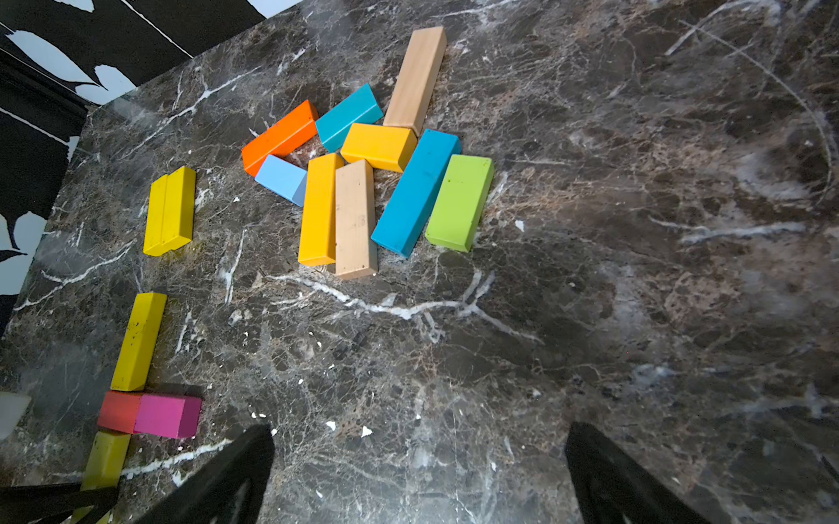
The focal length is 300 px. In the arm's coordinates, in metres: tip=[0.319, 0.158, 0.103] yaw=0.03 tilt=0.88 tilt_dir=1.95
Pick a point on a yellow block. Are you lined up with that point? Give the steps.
Yellow block: pixel (147, 313)
Going straight down, the gripper lands at: (474, 412)
Offset right in the image ≈ -0.324 m
Offset up in the image ≈ 0.075 m
Image right, in the arm's axes = (cos(yaw), sin(yaw)) = (cos(0.03), sin(0.03)) = (1.000, 0.030)
Image up, in the arm's axes = (-sin(yaw), cos(yaw)) = (-0.030, 1.000)
Move = offset right * image right + offset up * image up = -0.324 * (1.000, 0.030) + 0.075 * (-0.030, 1.000) = (-0.326, 0.065) m
New position = tip + move = (0.319, 0.158) + (-0.326, 0.065) = (-0.007, 0.223) m
Length of the move = sqrt((-0.326)^2 + 0.065^2) = 0.332 m
Lined up (within 0.02 m)? 0.332 >= 0.02, so no
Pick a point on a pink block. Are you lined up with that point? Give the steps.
Pink block: pixel (167, 417)
Going straight down, the gripper lands at: (474, 412)
Offset right in the image ≈ -0.257 m
Offset up in the image ≈ -0.012 m
Image right, in the arm's axes = (cos(yaw), sin(yaw)) = (cos(0.03), sin(0.03)) = (1.000, 0.030)
Image up, in the arm's axes = (-sin(yaw), cos(yaw)) = (-0.030, 1.000)
Move = offset right * image right + offset up * image up = -0.257 * (1.000, 0.030) + (-0.012) * (-0.030, 1.000) = (-0.257, -0.020) m
New position = tip + move = (0.319, 0.158) + (-0.257, -0.020) = (0.062, 0.138) m
Length of the move = sqrt((-0.257)^2 + (-0.020)^2) = 0.258 m
Lined up (within 0.02 m)? 0.258 >= 0.02, so no
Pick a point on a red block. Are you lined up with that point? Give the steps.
Red block: pixel (120, 406)
Going straight down, the gripper lands at: (474, 412)
Offset right in the image ≈ -0.328 m
Offset up in the image ≈ -0.006 m, ignoring height (the point only appears above the landing spot because of the viewpoint)
Image right, in the arm's axes = (cos(yaw), sin(yaw)) = (cos(0.03), sin(0.03)) = (1.000, 0.030)
Image up, in the arm's axes = (-sin(yaw), cos(yaw)) = (-0.030, 1.000)
Move = offset right * image right + offset up * image up = -0.328 * (1.000, 0.030) + (-0.006) * (-0.030, 1.000) = (-0.328, -0.016) m
New position = tip + move = (0.319, 0.158) + (-0.328, -0.016) = (-0.009, 0.142) m
Length of the move = sqrt((-0.328)^2 + (-0.016)^2) = 0.328 m
Lined up (within 0.02 m)? 0.328 >= 0.02, so no
